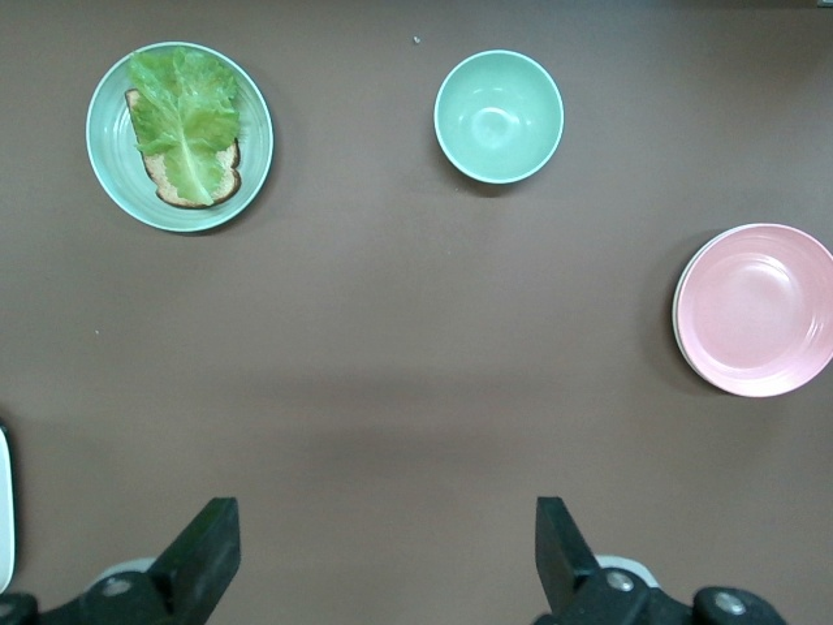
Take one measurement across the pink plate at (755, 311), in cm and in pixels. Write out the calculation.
Actual size ≈ 19.7 cm
Opposite edges: (752, 224), (752, 396)
Apparent size = 396 − 224 = 172 px
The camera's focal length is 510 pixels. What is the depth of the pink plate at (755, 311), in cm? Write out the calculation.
Distance from the camera = focal length × actual size ÷ apparent size = 510 × 19.7 ÷ 172 = 58.4 cm
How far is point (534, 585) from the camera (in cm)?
62.0
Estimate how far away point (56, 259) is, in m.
0.574
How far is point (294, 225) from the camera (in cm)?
57.5
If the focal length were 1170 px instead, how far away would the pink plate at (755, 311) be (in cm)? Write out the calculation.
Distance from the camera = focal length × actual size ÷ apparent size = 1170 × 19.7 ÷ 172 = 134.0 cm
